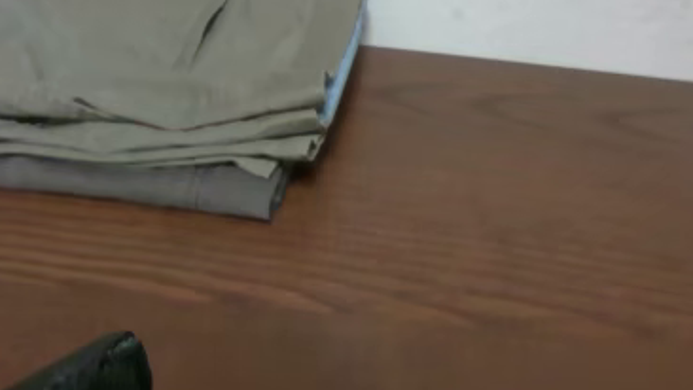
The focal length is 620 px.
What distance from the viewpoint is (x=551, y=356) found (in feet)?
1.001

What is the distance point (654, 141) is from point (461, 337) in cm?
28.4

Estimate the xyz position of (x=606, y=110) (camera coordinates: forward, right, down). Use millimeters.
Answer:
(517, 231, -74)

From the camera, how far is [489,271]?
353mm

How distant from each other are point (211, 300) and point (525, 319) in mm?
164

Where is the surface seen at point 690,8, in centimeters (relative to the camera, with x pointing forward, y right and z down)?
(52.0, 31.9, -17.3)

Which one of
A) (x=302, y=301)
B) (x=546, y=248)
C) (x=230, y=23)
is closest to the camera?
(x=302, y=301)

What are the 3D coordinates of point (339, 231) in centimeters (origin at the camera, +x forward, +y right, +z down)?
(37.8, -0.2, 2.2)

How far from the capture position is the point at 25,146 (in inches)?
15.37

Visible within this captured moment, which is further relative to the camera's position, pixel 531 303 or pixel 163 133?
pixel 163 133

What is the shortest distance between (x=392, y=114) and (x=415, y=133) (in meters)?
0.033

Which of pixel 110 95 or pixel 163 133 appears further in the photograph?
pixel 110 95

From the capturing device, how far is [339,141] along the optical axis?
1.502 ft

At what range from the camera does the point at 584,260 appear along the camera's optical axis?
36.2 cm

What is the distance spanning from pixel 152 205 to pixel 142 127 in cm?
5.1

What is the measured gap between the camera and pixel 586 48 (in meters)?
0.560

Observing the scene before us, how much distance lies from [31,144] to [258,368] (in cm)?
20.3

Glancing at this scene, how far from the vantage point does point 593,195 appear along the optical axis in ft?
1.365

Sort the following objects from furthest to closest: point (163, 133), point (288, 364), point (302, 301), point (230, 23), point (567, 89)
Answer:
point (567, 89) → point (230, 23) → point (163, 133) → point (302, 301) → point (288, 364)

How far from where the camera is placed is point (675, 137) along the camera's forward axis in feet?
1.593

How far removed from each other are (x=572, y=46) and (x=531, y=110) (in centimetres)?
10.6

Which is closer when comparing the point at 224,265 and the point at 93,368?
the point at 93,368

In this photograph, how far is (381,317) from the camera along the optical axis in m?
0.325
